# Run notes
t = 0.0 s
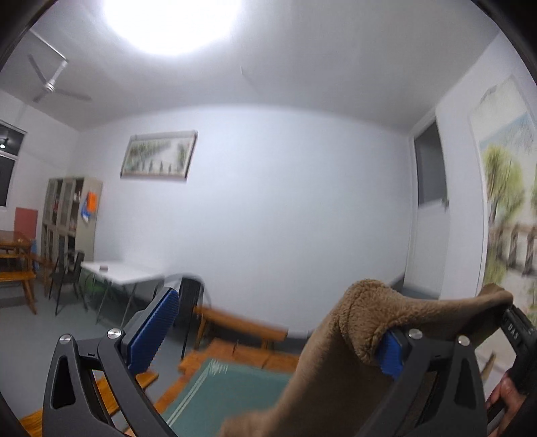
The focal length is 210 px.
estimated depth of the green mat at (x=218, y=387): 1.8 ft
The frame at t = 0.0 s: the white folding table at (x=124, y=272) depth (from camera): 6.2 ft
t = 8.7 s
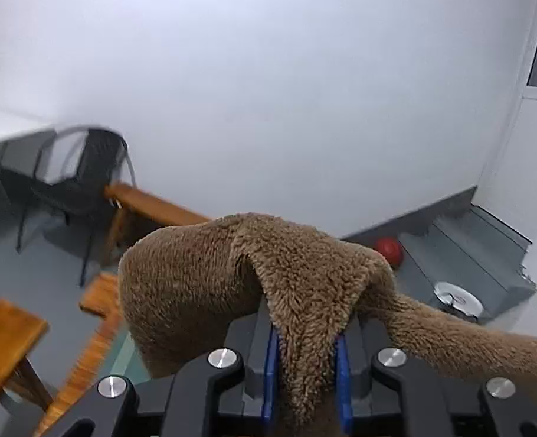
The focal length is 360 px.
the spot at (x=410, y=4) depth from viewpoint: 6.2 ft
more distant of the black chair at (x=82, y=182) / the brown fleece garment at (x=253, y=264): the black chair
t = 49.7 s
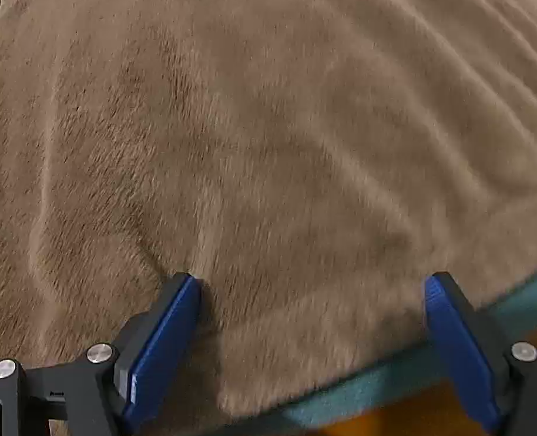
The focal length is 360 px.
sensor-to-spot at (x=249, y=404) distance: 0.3 ft
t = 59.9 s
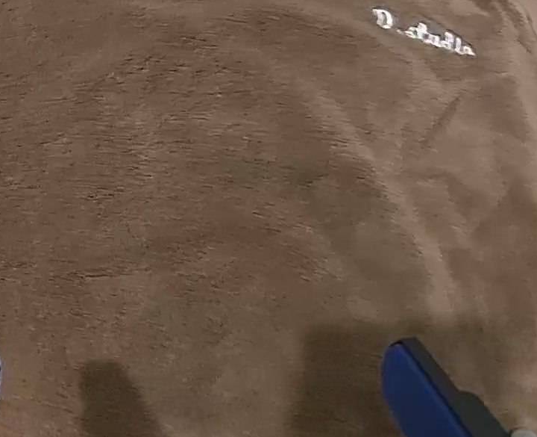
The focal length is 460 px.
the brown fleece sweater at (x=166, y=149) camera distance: 0.6 ft
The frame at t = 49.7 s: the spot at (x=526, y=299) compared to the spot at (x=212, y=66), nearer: the spot at (x=526, y=299)
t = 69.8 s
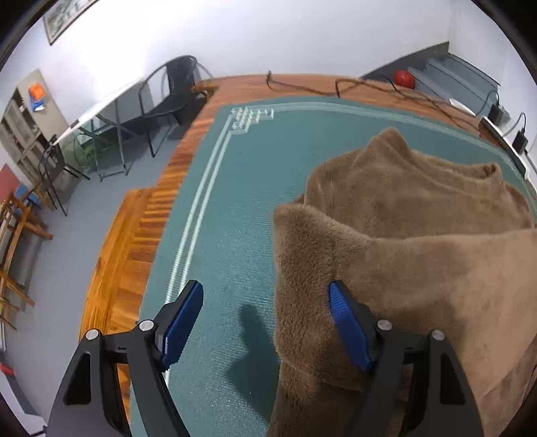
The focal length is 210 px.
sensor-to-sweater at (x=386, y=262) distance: 0.4 ft
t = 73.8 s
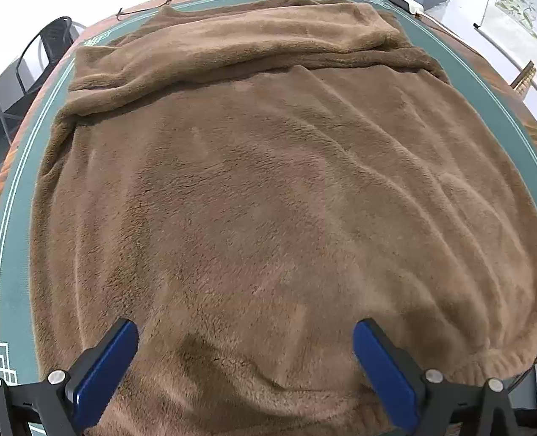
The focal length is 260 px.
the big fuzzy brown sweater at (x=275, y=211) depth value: 0.6 ft
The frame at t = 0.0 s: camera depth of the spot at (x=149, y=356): 0.2 ft
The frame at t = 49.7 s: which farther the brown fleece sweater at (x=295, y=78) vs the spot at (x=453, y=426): the brown fleece sweater at (x=295, y=78)
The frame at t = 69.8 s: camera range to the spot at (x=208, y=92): 4.3 ft
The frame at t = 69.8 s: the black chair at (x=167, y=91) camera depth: 4.9 ft
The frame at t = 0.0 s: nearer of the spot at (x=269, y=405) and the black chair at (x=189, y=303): the spot at (x=269, y=405)
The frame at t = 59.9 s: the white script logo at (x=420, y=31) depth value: 0.8 ft
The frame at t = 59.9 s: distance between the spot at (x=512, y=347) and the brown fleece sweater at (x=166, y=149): 0.6 ft
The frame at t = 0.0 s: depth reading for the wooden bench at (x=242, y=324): 6.1 ft
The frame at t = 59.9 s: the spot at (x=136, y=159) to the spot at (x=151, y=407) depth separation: 0.1 ft
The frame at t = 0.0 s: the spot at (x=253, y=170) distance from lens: 7.6 ft
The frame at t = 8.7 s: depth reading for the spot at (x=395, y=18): 6.3 ft
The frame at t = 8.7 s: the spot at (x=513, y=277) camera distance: 5.6 ft
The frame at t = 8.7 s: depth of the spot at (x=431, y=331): 0.4 ft
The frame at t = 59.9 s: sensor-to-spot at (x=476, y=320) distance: 0.6 ft
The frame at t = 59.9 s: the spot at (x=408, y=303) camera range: 0.6 ft
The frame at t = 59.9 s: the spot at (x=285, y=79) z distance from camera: 0.7 ft
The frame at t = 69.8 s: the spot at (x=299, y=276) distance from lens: 0.4 ft
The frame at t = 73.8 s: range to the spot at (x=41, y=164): 0.6 ft
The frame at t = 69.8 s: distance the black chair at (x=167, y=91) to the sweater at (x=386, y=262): 7.0 ft
